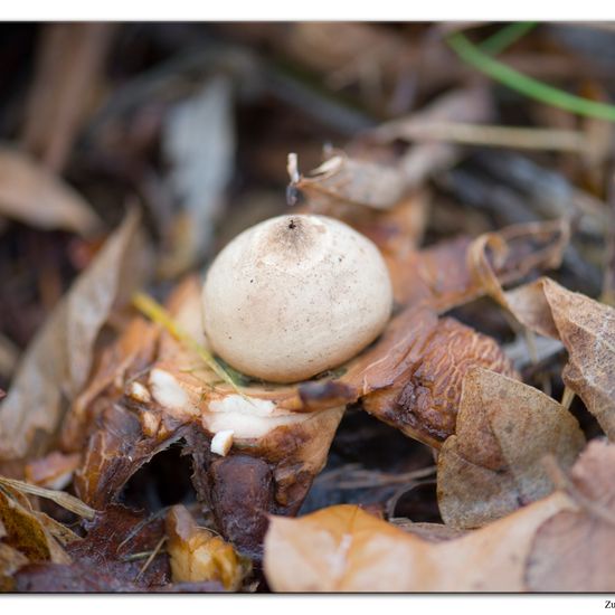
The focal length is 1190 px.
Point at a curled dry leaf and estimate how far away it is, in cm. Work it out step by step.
Pixel: (400, 554)
Edge pixels: (264, 560), (573, 507)
Span in pixels = √((573 - 264)² + (560 - 507)²) = 314 px
Real span ≈ 3.1 cm
Depth = focal length · real span / span in pixels = 1190 · 3.1 / 314 = 11.7 cm
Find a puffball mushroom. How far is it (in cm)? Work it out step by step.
Pixel: (294, 297)
Edge pixels: (205, 327), (386, 268)
Span in pixels = √((386 - 205)² + (327 - 268)²) = 190 px
Real span ≈ 2.1 cm
Depth = focal length · real span / span in pixels = 1190 · 2.1 / 190 = 13.2 cm
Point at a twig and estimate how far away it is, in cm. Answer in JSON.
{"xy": [150, 558], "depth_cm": 13.3}
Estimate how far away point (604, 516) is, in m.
0.119
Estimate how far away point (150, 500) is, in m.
0.145
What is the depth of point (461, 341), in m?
0.138
